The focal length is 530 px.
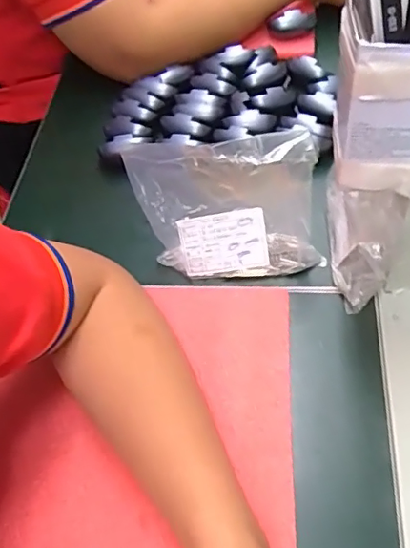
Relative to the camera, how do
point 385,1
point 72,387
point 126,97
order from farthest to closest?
1. point 126,97
2. point 72,387
3. point 385,1

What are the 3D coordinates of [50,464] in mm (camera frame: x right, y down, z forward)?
(-109, 134, 381)

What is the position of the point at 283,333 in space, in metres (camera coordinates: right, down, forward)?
(0.061, 0.046, 0.412)

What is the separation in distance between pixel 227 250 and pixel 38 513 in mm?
236

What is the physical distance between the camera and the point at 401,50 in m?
0.252

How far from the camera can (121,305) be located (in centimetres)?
36.6

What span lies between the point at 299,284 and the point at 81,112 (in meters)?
0.325

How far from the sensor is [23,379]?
0.413 m

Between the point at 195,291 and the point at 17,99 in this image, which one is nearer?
the point at 195,291

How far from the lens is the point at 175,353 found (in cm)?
35.1

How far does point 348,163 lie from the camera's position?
0.319 metres

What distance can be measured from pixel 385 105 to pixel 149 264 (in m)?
0.256

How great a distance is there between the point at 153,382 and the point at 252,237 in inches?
6.17

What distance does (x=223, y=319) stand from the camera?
426 millimetres

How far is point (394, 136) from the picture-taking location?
0.977 ft

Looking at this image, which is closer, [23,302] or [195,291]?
[23,302]

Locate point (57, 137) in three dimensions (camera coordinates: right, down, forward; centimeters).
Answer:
(-15.9, -14.8, 58.9)

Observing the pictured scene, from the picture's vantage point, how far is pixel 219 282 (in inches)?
18.04

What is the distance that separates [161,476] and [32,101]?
575mm

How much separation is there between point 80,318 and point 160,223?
0.120 meters

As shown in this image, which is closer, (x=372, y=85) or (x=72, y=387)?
(x=372, y=85)

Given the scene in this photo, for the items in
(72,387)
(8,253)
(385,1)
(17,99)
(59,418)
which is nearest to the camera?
(385,1)

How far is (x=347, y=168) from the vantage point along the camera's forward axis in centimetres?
32.3
